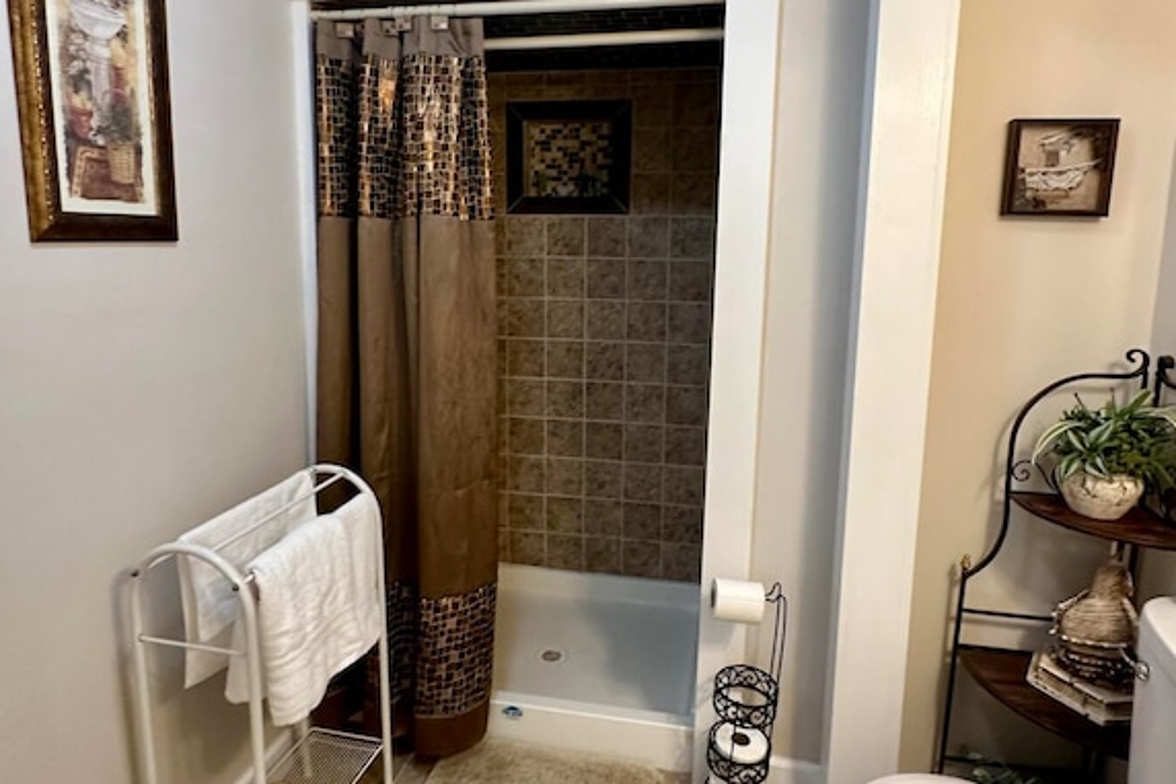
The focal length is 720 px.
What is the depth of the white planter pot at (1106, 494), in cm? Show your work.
Opposite edges: (1059, 490), (1142, 497)
Real span ≈ 17.1 cm
Span in the image = √((1142 - 1059)² + (497 - 490)²) = 83 px
Depth = focal length × real span / span in the image = 720 × 17.1 / 83 = 148.3 cm
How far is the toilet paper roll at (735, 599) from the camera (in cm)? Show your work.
Opposite edges: (710, 601), (766, 601)
Real span ≈ 13.3 cm
Span in the image = 766 - 710 = 56 px
Depth = focal length × real span / span in the image = 720 × 13.3 / 56 = 171.0 cm
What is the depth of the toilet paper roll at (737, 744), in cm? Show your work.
Opposite edges: (713, 744), (768, 744)
Real span ≈ 13.5 cm
Span in the image = 768 - 713 = 55 px
Depth = focal length × real span / span in the image = 720 × 13.5 / 55 = 176.7 cm
